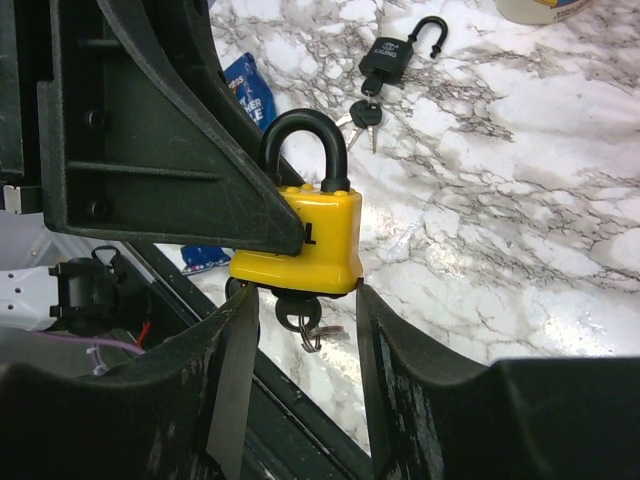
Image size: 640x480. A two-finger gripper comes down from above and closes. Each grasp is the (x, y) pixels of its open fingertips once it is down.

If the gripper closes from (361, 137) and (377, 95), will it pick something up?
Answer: No

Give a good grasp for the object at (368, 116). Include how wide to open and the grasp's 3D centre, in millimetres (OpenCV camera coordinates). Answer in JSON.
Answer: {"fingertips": [[341, 126], [393, 105]], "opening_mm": 72, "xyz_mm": [57, -164, 509]}

